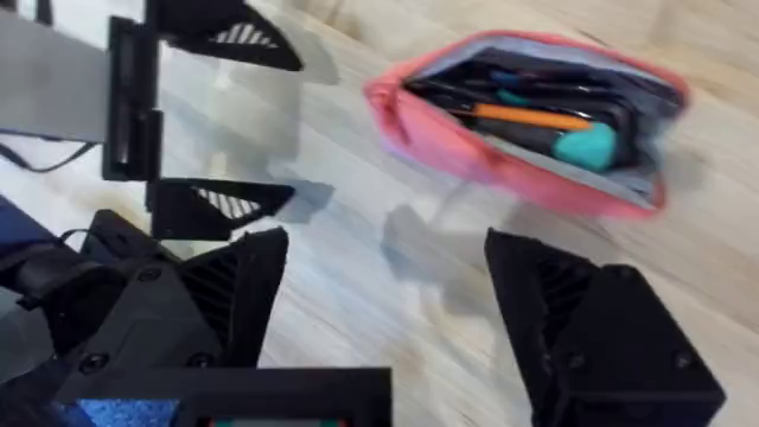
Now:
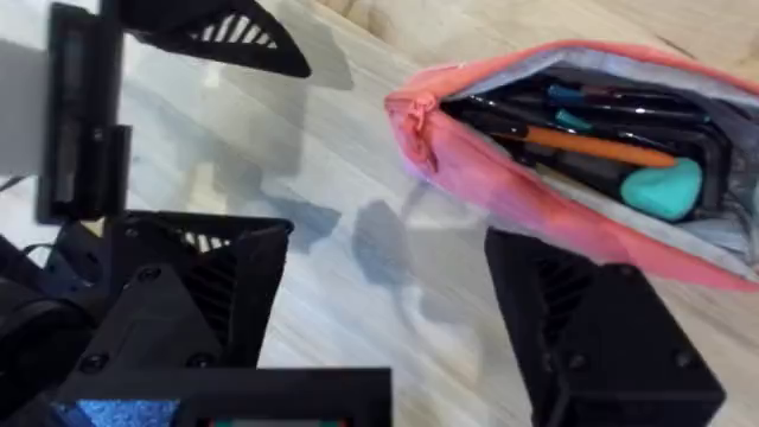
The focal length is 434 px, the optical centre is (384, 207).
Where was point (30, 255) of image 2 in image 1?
[67, 241]
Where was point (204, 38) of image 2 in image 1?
[219, 41]
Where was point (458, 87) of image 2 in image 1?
[415, 70]
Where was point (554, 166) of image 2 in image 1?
[502, 135]
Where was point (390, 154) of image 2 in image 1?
[373, 136]
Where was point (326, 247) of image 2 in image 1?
[324, 218]
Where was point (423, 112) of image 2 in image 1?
[391, 90]
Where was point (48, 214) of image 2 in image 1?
[110, 171]
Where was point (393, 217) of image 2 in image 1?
[379, 190]
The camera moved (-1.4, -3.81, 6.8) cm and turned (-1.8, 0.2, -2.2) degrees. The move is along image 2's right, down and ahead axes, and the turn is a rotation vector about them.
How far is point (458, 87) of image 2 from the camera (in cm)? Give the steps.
Match in image 1: (415, 70)
Lens distortion: small
Without the rotation = (415, 70) rotated by (1.8, -0.2, 2.2) degrees = (419, 56)
Disparity in x = 419 - 458 = -39 px
Pixels from centre = 419 - 384 = 35 px
Depth = (focal length * move right - pixels from centre * move ahead) / disparity = (434 * (-1.4) - 35 * 6.8) / (-39) = (-607.6 - 238) / (-39) = -845.6 / (-39) = 21.7 cm
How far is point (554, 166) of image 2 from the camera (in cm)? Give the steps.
Match in image 1: (502, 135)
Lens distortion: small
Without the rotation = (502, 135) rotated by (1.8, -0.2, 2.2) degrees = (504, 126)
Disparity in x = 504 - 554 = -50 px
Pixels from centre = 504 - 384 = 120 px
Depth = (focal length * move right - pixels from centre * move ahead) / disparity = (434 * (-1.4) - 120 * 6.8) / (-50) = (-607.6 - 816) / (-50) = -1423.6 / (-50) = 28.5 cm
